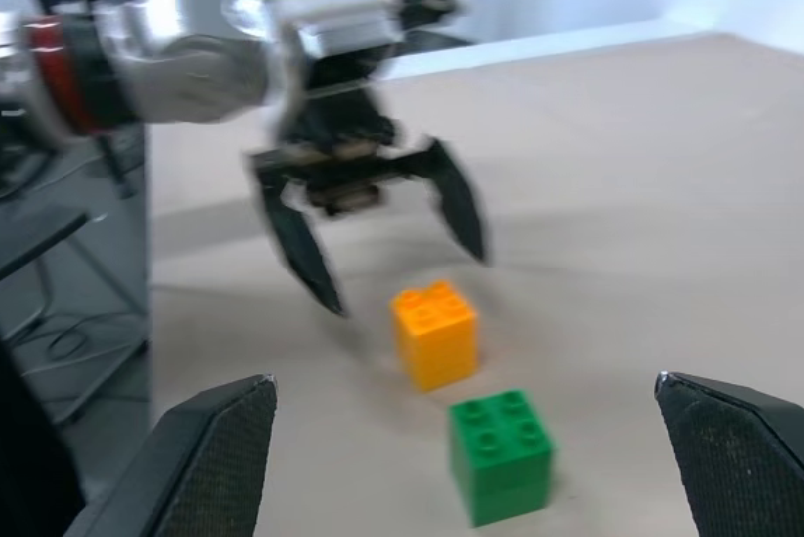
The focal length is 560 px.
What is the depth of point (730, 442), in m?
0.08
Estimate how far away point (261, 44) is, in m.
0.26
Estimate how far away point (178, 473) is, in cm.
6.4
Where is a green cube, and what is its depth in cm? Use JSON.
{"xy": [500, 446], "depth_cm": 18.5}
